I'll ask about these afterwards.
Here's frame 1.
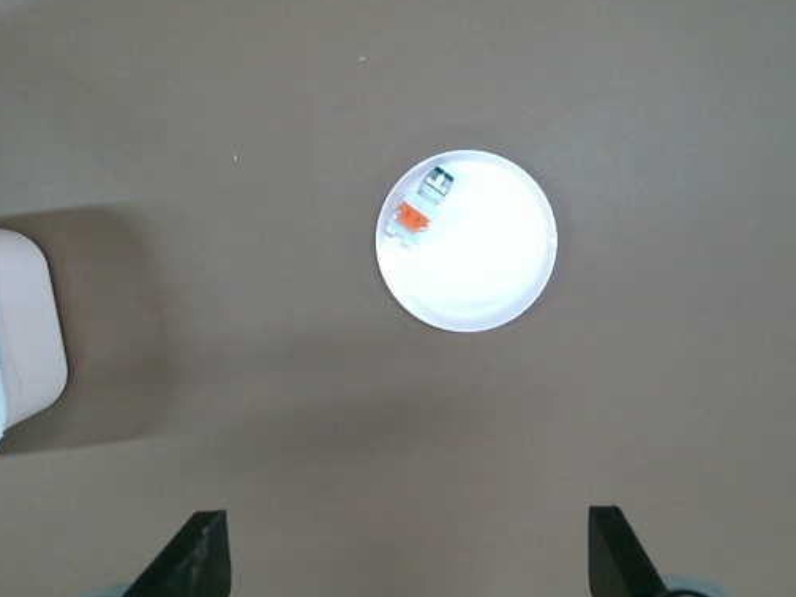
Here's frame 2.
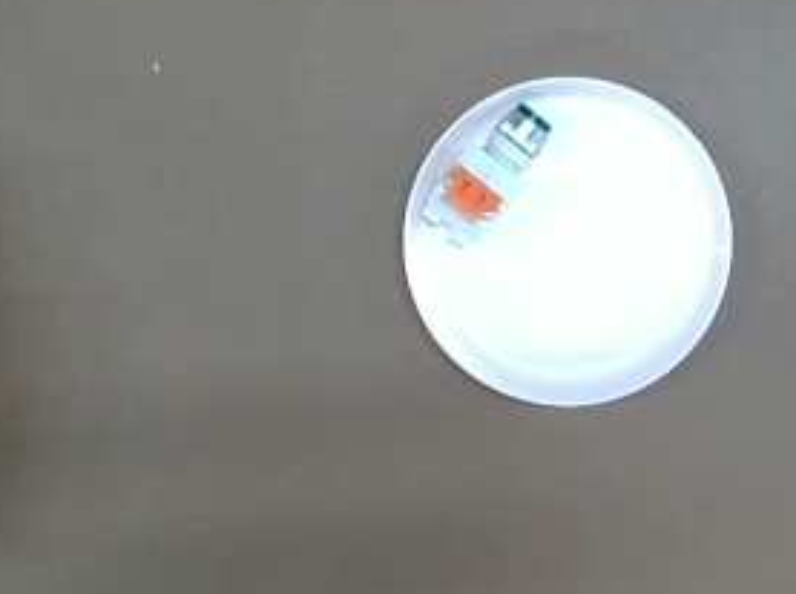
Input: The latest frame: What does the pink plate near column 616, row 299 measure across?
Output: 0.187 metres.
